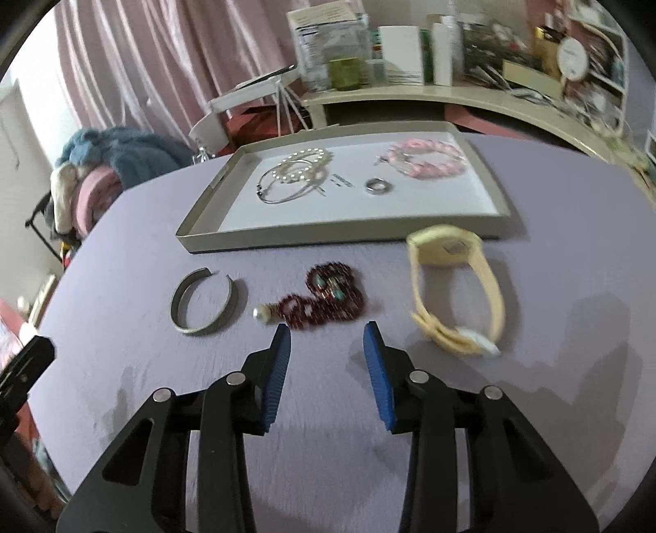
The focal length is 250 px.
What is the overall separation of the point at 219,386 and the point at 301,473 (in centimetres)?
8.4

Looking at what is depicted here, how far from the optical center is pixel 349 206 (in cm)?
23.0

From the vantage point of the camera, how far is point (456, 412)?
6.3 cm

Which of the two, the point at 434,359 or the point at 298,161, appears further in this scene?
the point at 298,161

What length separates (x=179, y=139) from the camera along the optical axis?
3.199 feet

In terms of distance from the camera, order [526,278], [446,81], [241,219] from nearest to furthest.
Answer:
[526,278] → [241,219] → [446,81]

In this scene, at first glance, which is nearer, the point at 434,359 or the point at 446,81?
the point at 434,359

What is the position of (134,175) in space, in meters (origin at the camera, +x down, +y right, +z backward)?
(-0.360, -0.764, -0.738)

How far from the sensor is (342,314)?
0.161 metres

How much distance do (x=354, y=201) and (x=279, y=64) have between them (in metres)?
0.880

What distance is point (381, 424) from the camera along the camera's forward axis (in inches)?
4.55

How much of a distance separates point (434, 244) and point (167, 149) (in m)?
1.263

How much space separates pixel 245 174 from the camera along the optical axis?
0.322 m

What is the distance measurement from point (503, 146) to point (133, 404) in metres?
0.509

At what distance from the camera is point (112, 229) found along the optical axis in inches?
14.44

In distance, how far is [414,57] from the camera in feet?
1.555

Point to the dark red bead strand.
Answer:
(328, 301)

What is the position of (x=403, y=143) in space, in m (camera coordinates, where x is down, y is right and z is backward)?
(-0.147, 0.091, -0.268)
